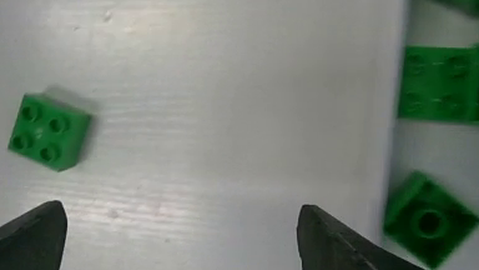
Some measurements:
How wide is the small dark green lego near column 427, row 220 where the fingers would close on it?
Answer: roughly 35 millimeters
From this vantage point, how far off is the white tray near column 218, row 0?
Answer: roughly 242 millimeters
